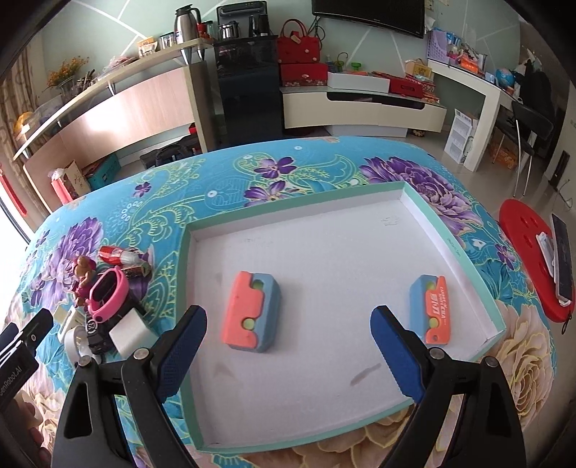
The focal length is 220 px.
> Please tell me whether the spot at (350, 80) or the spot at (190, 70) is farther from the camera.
The spot at (350, 80)
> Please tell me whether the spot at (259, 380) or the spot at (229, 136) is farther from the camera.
The spot at (229, 136)
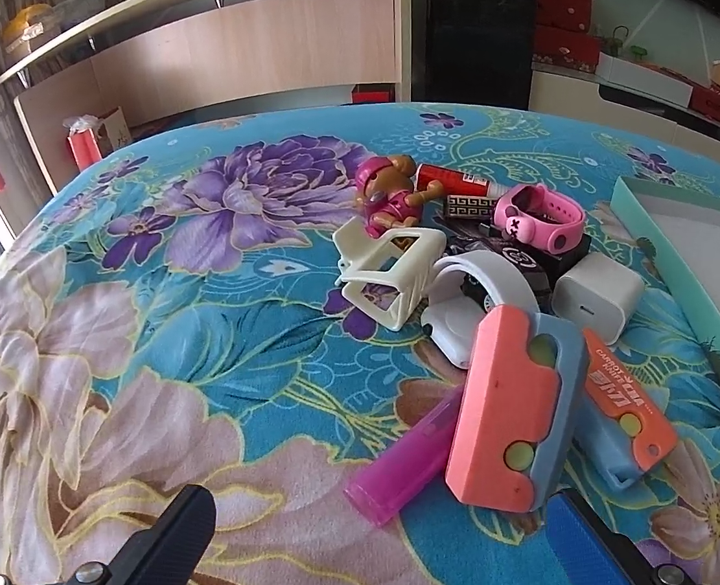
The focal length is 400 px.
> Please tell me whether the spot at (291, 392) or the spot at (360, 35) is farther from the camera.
The spot at (360, 35)
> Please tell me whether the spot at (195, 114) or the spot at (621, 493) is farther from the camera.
The spot at (195, 114)
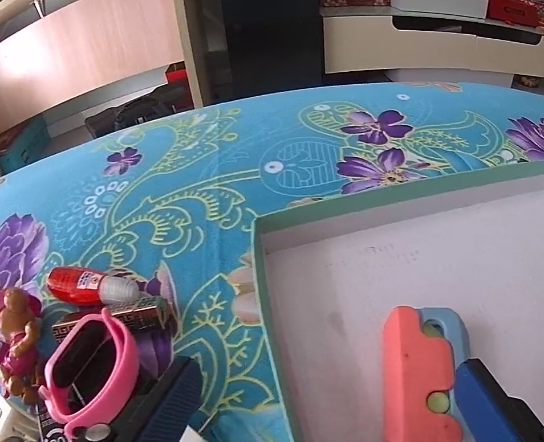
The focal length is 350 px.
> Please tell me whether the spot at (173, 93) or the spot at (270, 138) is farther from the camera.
The spot at (173, 93)
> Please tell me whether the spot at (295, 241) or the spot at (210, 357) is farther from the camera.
The spot at (295, 241)
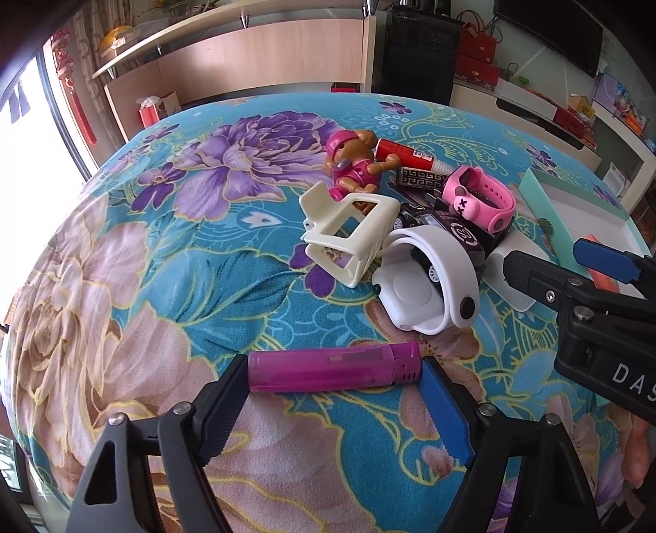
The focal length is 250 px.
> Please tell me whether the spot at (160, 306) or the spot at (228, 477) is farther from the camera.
The spot at (160, 306)
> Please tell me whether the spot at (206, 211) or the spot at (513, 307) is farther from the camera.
The spot at (206, 211)
